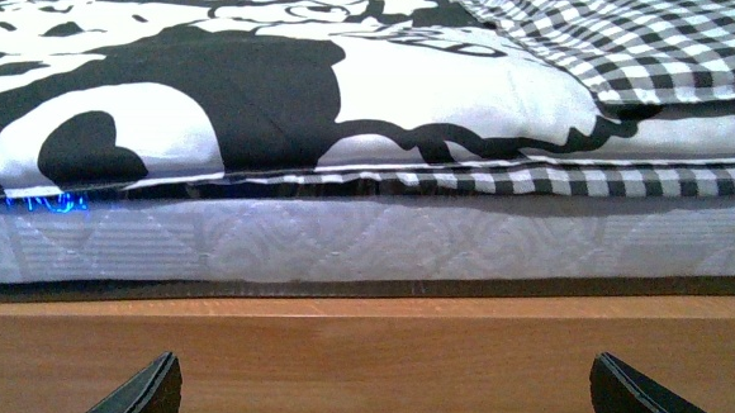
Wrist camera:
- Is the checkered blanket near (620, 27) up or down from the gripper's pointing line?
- You'd move up.
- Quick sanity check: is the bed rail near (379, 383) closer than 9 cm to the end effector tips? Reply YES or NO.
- NO
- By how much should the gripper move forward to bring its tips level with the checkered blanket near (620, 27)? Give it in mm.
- That'd be 286 mm.
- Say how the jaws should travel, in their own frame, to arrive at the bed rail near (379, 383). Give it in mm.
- Move 15 mm right, 143 mm down and 147 mm forward.
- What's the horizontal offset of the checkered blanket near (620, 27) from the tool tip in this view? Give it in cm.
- 17.5 cm right or so.
